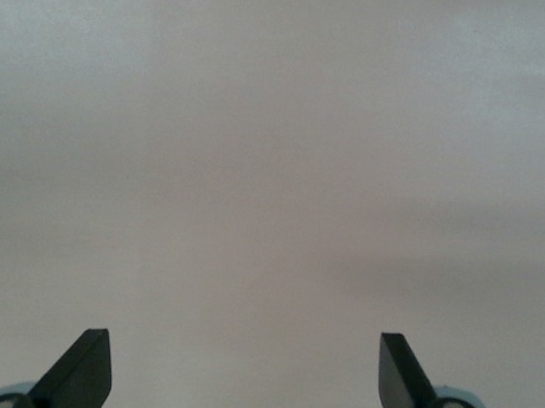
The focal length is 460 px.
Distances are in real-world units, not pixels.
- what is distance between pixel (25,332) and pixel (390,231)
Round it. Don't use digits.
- Fifty centimetres.
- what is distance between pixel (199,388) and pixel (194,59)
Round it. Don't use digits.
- Forty-four centimetres.
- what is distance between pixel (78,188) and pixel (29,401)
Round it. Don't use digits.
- Fifty centimetres.
